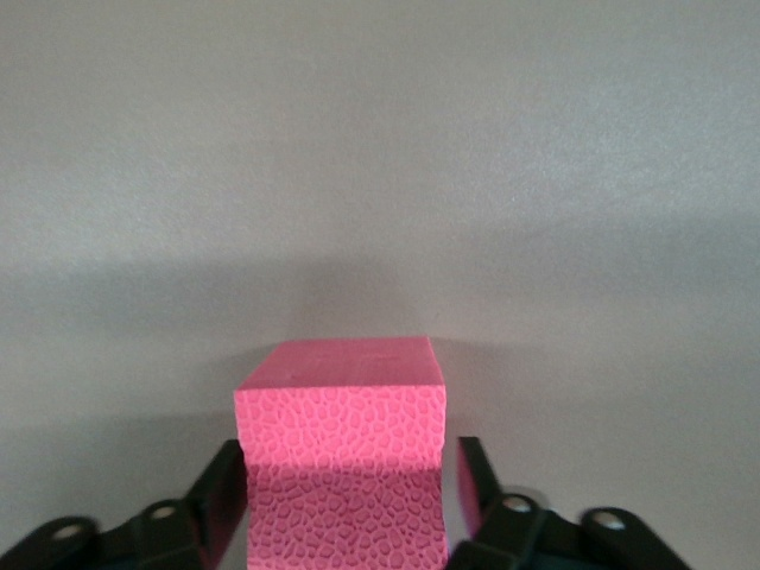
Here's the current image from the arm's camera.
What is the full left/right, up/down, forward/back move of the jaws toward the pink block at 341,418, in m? left by 0.002, then up by 0.025, then back by 0.027
